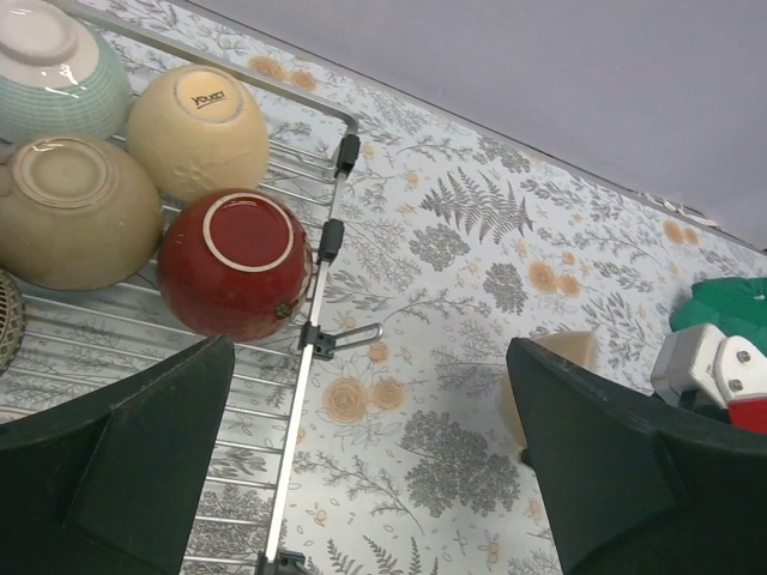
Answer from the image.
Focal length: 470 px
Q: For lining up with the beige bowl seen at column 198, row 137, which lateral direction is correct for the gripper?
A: left
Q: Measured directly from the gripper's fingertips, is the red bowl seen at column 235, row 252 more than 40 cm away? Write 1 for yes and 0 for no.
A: 0
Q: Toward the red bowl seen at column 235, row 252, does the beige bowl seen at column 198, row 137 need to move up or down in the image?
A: down
